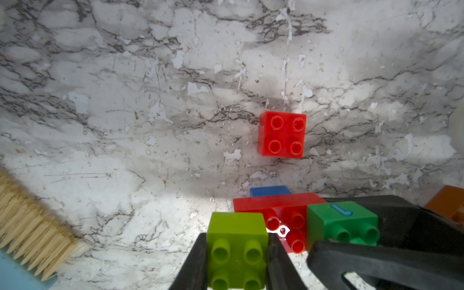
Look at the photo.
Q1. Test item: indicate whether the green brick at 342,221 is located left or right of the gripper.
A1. Right.

